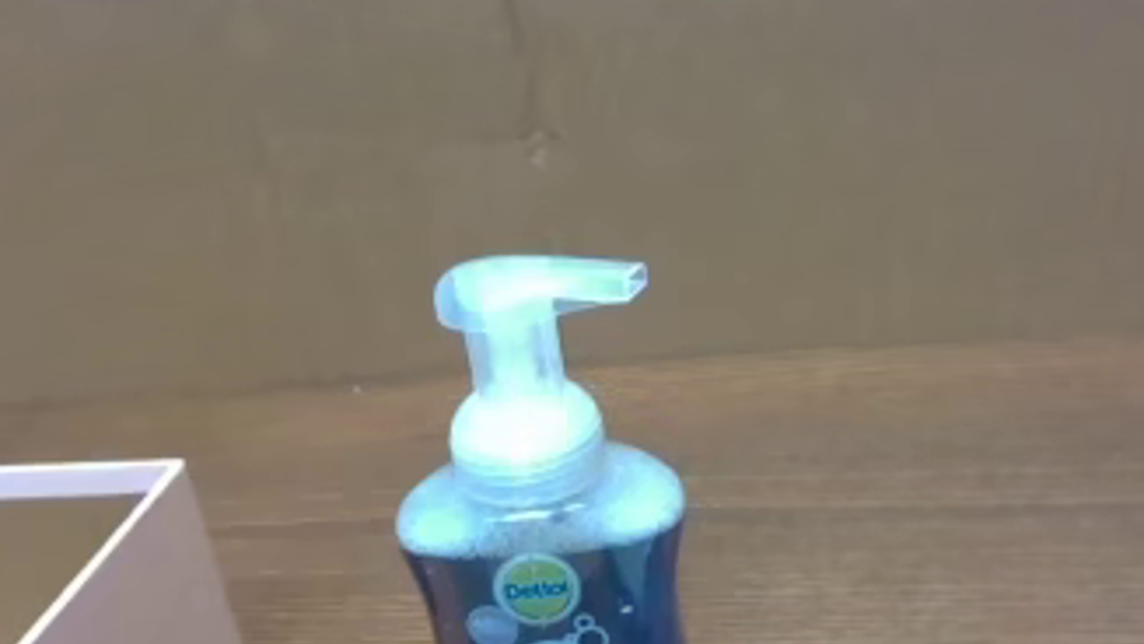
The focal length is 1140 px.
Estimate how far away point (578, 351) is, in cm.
64.4
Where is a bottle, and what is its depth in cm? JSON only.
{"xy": [537, 530], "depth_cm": 31.5}
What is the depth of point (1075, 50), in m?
0.528
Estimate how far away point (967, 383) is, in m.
0.565
